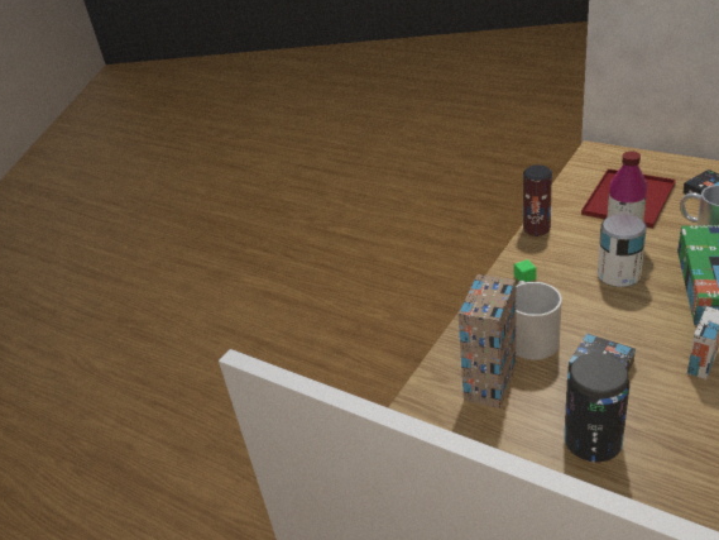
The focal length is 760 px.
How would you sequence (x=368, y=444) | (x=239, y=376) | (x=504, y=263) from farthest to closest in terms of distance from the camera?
(x=504, y=263) → (x=239, y=376) → (x=368, y=444)

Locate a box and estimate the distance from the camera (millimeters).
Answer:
(706, 342), 1113 millimeters

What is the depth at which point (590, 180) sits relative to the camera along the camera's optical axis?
163.1cm

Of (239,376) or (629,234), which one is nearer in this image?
(239,376)

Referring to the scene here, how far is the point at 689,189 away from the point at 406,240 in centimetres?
131.2

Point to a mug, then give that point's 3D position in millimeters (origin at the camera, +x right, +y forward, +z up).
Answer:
(717,211), at (635, 1359, 103)

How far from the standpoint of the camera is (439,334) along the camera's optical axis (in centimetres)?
232.9

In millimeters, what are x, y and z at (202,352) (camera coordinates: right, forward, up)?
(-496, 2400, -260)

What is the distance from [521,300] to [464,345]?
0.20 meters

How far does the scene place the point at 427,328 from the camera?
235.9 cm

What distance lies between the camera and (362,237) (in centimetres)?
280.0

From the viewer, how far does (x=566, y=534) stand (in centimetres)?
65.9

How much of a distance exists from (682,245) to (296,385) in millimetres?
875

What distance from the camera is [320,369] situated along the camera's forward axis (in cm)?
227.0

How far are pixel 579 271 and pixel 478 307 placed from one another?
39.6 centimetres

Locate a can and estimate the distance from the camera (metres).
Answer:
(537, 200), 1.441 metres

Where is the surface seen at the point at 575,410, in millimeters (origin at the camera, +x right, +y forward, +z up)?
(287, 1015, -186)

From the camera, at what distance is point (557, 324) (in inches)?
47.44

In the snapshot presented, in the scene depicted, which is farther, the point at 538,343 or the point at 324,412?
the point at 538,343

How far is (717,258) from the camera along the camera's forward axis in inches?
50.53
